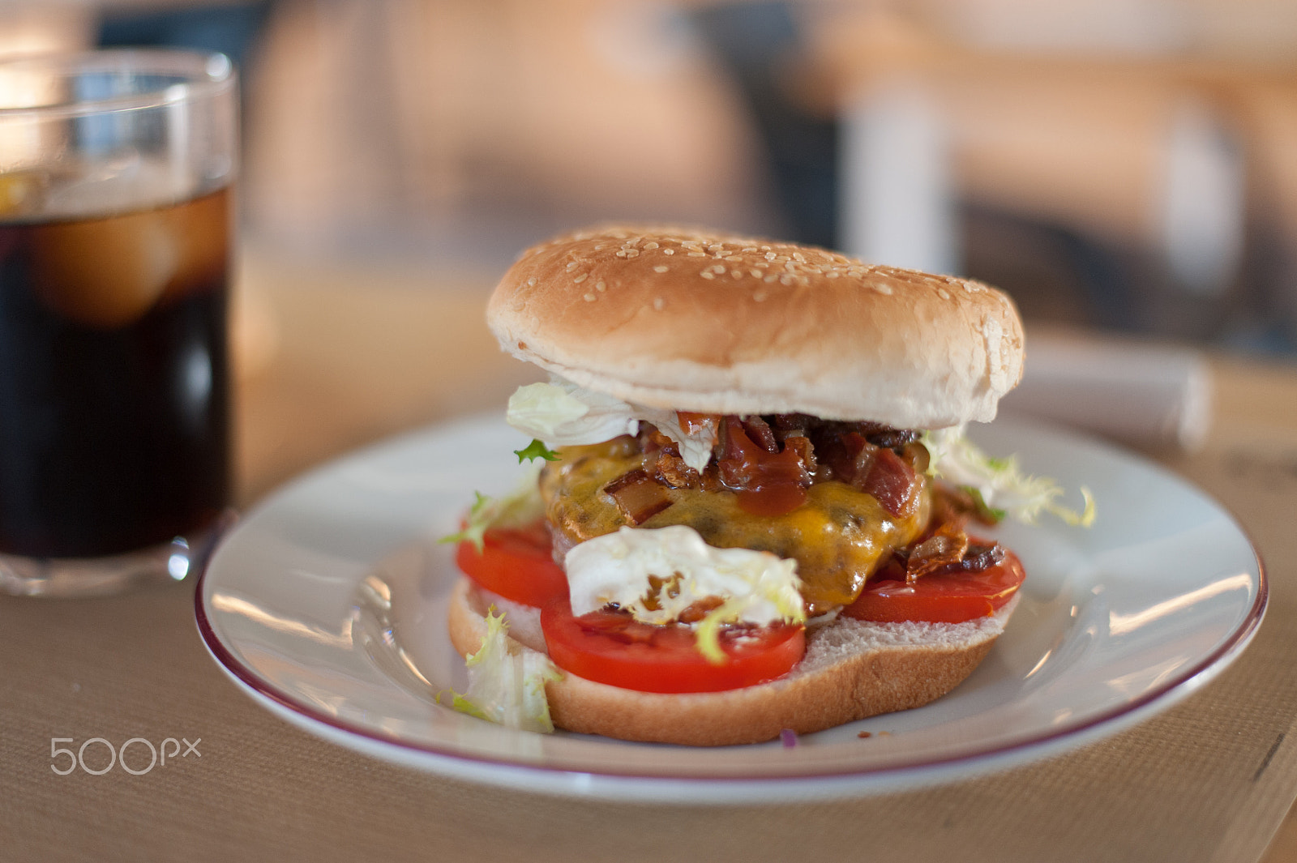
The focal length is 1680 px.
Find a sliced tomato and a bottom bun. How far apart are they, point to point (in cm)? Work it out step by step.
Sliced tomato: at (665, 651), depth ≈ 36.8 cm
Bottom bun: at (772, 707), depth ≈ 36.5 cm
Gap across the image ≈ 2.6 cm
Depth gap = 36.8 − 36.5 = 0.3 cm
Total distance = √(gap across the image² + depth gap²) = √(2.6² + 0.3²) = 2.6 cm
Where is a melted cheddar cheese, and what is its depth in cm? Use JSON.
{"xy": [798, 534], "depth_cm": 38.4}
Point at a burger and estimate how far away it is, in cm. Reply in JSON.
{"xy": [738, 490], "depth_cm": 39.3}
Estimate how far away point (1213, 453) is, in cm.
51.9
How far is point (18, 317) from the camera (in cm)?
41.5
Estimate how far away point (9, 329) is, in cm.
41.6
